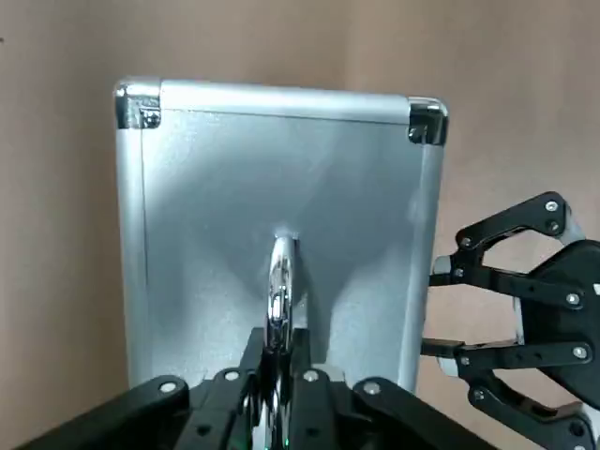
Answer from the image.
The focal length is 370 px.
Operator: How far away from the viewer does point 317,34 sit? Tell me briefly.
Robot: Point 317,34 sits about 305 mm away.
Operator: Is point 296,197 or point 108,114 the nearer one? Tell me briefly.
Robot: It looks like point 296,197 is nearer.
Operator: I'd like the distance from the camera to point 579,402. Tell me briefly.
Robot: 182 mm, roughly.
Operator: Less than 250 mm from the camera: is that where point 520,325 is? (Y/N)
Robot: Y
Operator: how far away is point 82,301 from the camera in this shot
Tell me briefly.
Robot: The camera is 324 mm from point 82,301.
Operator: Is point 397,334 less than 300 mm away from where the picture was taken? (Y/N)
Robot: Y
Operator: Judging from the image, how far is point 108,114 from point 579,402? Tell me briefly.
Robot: They're about 368 mm apart.
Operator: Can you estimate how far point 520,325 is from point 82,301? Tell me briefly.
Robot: Estimated: 340 mm.
